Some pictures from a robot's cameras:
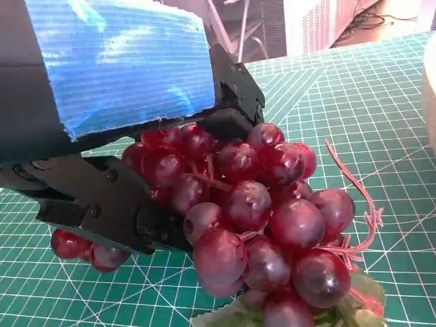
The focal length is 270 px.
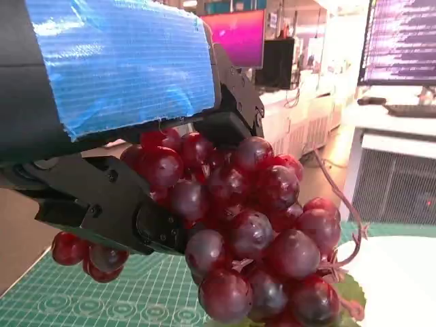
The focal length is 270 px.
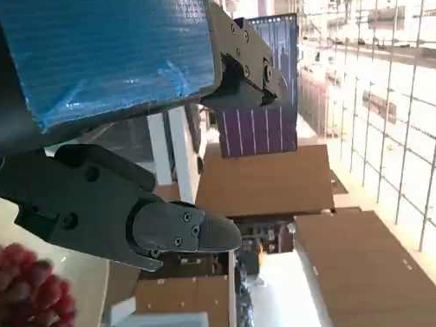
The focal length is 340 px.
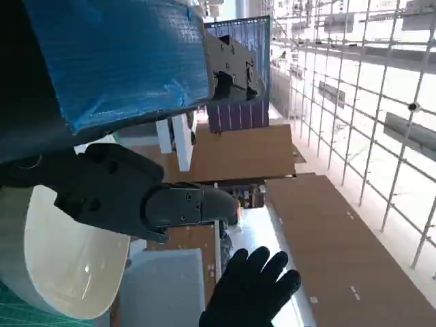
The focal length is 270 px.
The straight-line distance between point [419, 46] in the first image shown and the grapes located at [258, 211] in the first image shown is 10.7 inches.
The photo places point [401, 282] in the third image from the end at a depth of 10.1 inches.
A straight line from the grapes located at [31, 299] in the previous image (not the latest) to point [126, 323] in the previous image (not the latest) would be 31.4 inches long.
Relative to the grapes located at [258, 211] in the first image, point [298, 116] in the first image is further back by 4.8 inches.
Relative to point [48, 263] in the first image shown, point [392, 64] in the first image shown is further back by 3.3 inches.
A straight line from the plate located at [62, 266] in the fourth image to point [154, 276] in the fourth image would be 30.9 inches long.
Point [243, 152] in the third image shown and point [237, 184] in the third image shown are 85.2 inches apart.
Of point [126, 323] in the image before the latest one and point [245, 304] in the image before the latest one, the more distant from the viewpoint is point [245, 304] in the image before the latest one.
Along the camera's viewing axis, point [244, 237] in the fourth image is 122.6 inches out.
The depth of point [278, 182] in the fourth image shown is 129.8 inches.
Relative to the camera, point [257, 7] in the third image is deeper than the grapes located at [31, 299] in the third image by 155.0 inches.
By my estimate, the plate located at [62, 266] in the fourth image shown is 12.8 inches from the camera.
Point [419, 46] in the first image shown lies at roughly 9.9 inches from the camera.
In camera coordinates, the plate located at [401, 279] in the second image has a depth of 10.2 inches.
